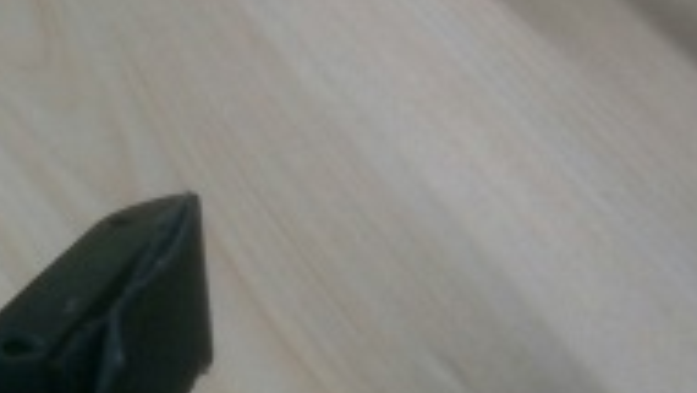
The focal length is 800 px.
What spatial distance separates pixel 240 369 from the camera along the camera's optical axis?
15.8 centimetres

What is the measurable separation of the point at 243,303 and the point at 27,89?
0.251 feet

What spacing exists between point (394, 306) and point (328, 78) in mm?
56

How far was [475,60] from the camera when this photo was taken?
17.9 centimetres

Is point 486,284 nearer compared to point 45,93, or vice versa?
point 486,284

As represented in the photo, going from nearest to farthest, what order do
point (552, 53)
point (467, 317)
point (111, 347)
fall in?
1. point (111, 347)
2. point (467, 317)
3. point (552, 53)

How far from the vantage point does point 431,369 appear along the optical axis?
153 mm

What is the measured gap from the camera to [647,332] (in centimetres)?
14.9

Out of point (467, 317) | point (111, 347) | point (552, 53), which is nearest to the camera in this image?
point (111, 347)

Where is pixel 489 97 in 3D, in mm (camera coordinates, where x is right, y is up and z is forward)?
(32, 22, 175)

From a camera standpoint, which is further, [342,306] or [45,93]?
[45,93]

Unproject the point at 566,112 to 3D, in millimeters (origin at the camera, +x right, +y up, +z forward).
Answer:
(48, 18, 171)

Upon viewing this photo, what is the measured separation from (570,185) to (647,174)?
0.054ft

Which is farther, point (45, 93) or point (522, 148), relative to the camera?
point (45, 93)

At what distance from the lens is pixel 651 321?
150mm

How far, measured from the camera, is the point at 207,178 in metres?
0.176

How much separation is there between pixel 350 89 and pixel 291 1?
2.9 cm

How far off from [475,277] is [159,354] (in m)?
0.086

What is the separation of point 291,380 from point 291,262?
0.078 feet

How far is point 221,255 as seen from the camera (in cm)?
16.8

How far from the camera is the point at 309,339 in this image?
0.158m

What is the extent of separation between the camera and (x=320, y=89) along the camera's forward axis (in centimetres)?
18.2

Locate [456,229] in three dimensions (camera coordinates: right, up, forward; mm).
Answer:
(23, -7, 163)
